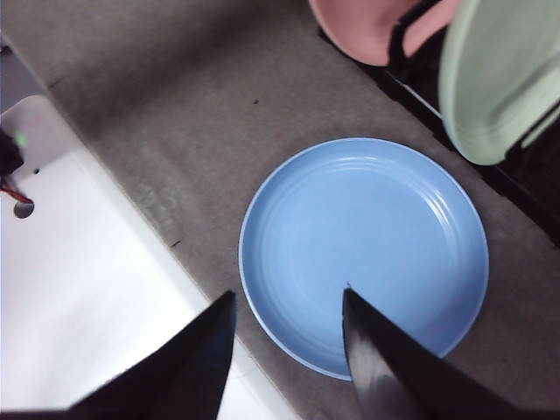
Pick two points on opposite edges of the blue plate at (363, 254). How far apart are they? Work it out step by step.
Actual size ≈ 19.8 cm
Opposite edges: (243, 285), (481, 225)
Size in the image = √((481 - 243)² + (285 - 225)²) = 245 px
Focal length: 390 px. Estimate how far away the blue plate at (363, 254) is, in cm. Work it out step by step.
Distance = focal length · actual size / size in the image = 390 · 19.8 / 245 = 31.5 cm
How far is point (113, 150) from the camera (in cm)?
38.4
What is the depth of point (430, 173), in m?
0.342
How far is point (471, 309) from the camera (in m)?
0.304
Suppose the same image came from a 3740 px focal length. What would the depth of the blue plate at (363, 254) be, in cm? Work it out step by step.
Distance = focal length · actual size / size in the image = 3740 · 19.8 / 245 = 302.3 cm
